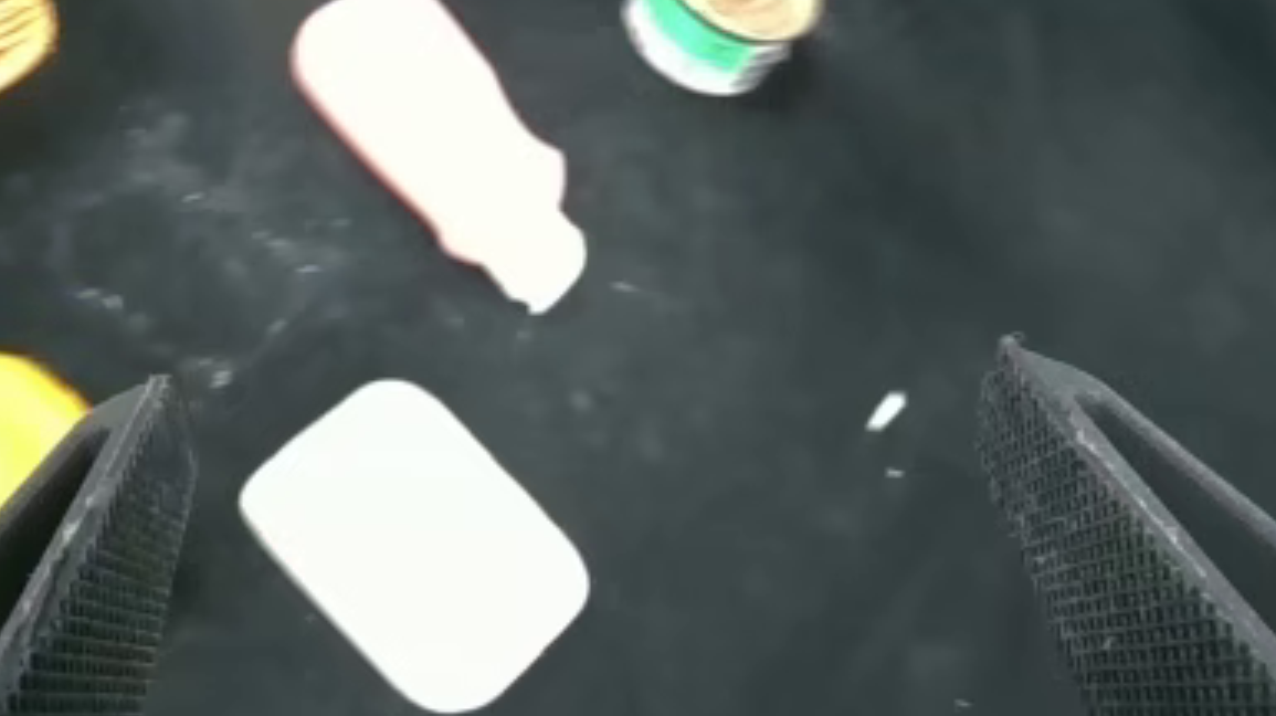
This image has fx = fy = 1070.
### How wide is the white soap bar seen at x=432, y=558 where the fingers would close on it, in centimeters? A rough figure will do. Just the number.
9

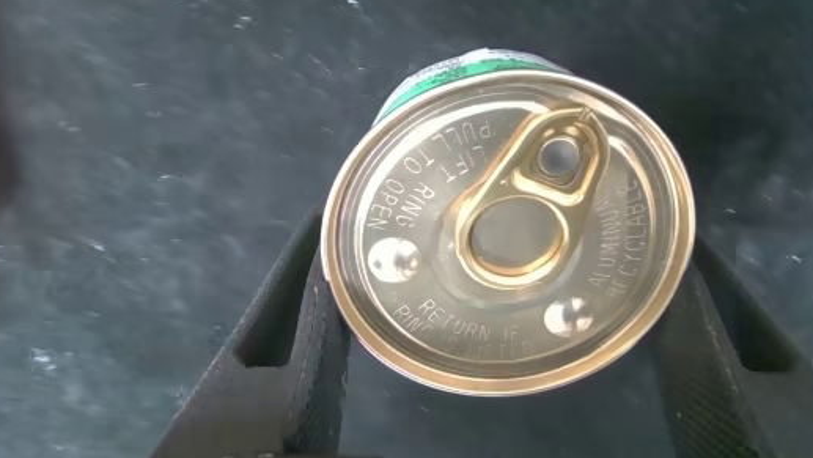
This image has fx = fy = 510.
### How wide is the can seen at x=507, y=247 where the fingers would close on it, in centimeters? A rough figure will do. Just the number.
7

